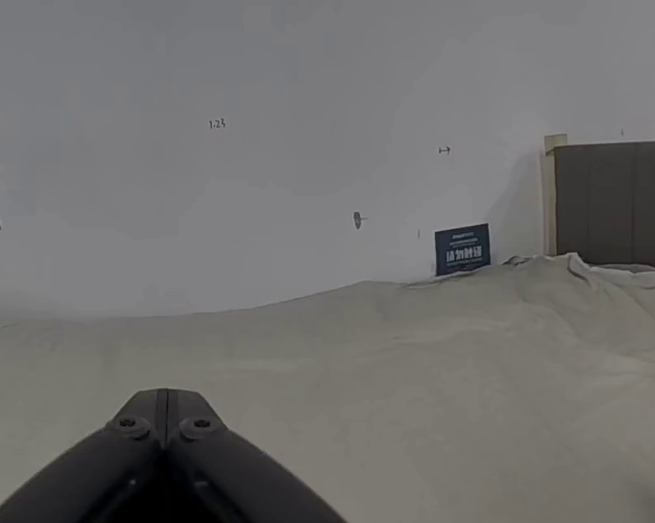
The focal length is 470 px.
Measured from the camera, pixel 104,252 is 109.3 centimeters away.
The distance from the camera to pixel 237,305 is 119.8 centimeters.
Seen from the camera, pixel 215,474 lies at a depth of 7.8 centimeters.
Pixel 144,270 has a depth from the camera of 112.5 centimeters.
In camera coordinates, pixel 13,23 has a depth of 90.9 centimeters.
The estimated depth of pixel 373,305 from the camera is 106.4 centimeters.
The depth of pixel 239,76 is 109.2 centimeters.
